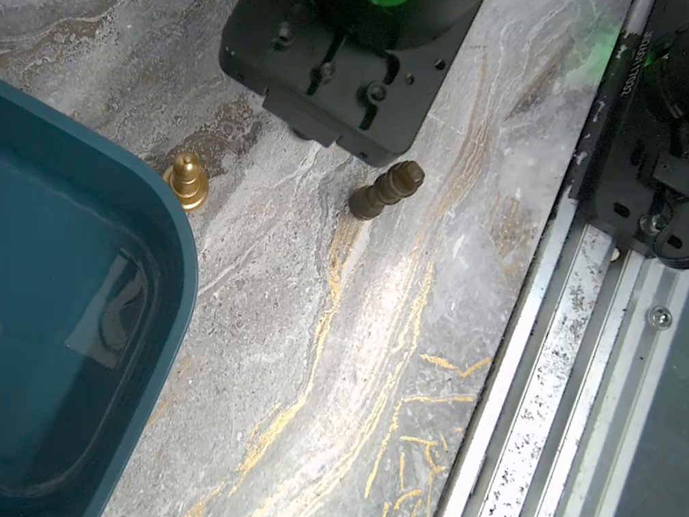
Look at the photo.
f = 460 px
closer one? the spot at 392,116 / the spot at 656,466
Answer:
the spot at 392,116
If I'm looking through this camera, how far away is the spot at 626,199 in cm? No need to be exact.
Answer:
about 31 cm
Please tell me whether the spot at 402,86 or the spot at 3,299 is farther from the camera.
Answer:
the spot at 3,299
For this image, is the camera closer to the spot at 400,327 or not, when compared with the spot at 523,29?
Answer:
yes
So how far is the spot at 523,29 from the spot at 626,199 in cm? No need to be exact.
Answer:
about 11 cm
